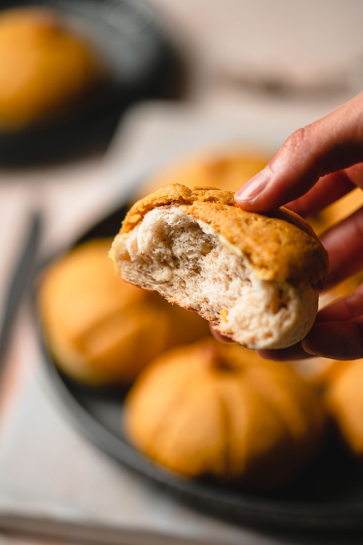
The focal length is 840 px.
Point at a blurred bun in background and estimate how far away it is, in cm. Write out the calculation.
Position in the image: (225, 415)
Endpoints: (128, 397), (321, 433)
Size in pixels = √((321 − 128)² + (433 − 397)²) = 196 px
Actual size ≈ 7.8 cm
Distance = focal length × actual size ÷ size in pixels = 840 × 7.8 ÷ 196 = 33.4 cm
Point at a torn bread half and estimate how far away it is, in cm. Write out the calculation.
Position in the image: (225, 264)
Endpoints: (123, 221), (316, 301)
Size in pixels = √((316 − 123)² + (301 − 221)²) = 209 px
Actual size ≈ 5.9 cm
Distance = focal length × actual size ÷ size in pixels = 840 × 5.9 ÷ 209 = 23.7 cm
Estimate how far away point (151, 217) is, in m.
0.25
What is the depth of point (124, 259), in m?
0.26
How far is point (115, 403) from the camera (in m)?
0.39
